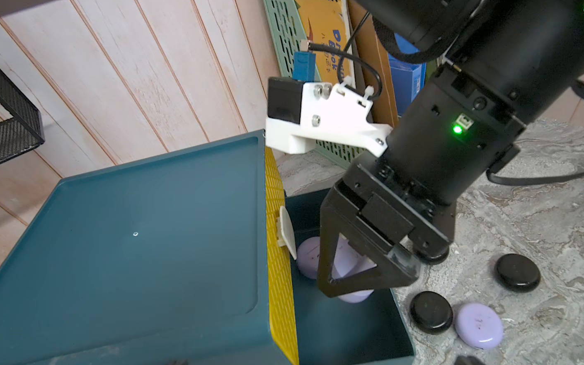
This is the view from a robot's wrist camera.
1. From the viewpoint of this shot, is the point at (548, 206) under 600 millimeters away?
Yes
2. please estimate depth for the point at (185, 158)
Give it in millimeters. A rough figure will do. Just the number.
268
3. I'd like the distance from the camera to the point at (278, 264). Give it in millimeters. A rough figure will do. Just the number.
194
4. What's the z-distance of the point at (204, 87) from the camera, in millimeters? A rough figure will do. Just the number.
511
